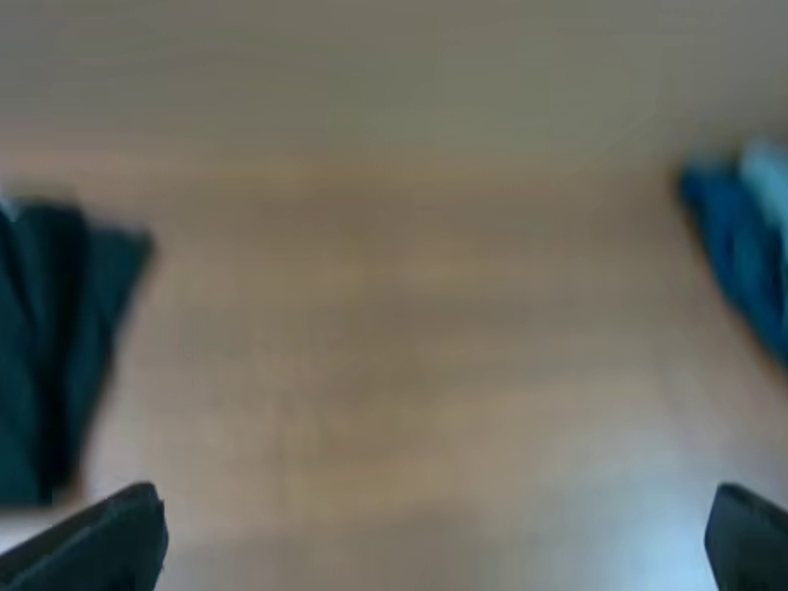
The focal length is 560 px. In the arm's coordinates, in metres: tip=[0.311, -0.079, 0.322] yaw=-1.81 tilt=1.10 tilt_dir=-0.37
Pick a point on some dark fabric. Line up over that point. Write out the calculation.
Dark fabric: at (7, 288)
Going straight down, the gripper lands: below the picture
Offset right in the picture ~ -0.238 m
Offset up in the picture ~ 0.209 m
Picture right, in the arm's axes = (cos(yaw), sin(yaw)) = (cos(-1.81), sin(-1.81)) = (-0.237, -0.972)
Picture up, in the arm's axes = (-sin(yaw), cos(yaw)) = (0.972, -0.237)
Move = offset right * picture right + offset up * picture up = -0.238 * (-0.237, -0.972) + 0.209 * (0.972, -0.237) = (0.260, 0.182) m
Target = tip + move = (0.311, -0.079) + (0.260, 0.182) = (0.571, 0.103) m
Length of the move = sqrt(0.260**2 + 0.182**2) = 0.317 m
Lined up to begin with (within 0.02 m)? 0.317 >= 0.02, so no
